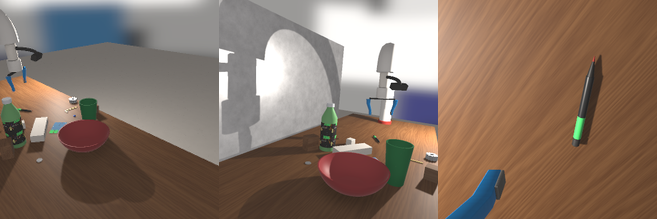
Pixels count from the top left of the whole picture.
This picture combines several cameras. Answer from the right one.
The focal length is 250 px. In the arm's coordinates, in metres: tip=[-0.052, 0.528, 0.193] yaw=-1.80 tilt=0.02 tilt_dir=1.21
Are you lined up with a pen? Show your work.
Pen: at (584, 104)
Spot straight below the gripper: (580, 103)
Gap right in the picture ≈ 0.003 m
Gap up in the picture ≈ -0.001 m
Picture right, in the arm's axes = (cos(yaw), sin(yaw)) = (cos(-1.80), sin(-1.80)) = (-0.227, -0.974)
Picture up, in the arm's axes = (-sin(yaw), cos(yaw)) = (0.974, -0.227)
Move = gap right · picture right + gap up · picture up = 0.003 · (-0.227, -0.974) + (-0.001) · (0.974, -0.227) = (-0.002, -0.003) m
Target = tip + move = (-0.052, 0.528) + (-0.002, -0.003) = (-0.054, 0.525) m
Distance to move = √((-0.002)² + (-0.003)²) = 0.004 m
Lined up (within 0.02 m)? 0.004 < 0.02, so yes
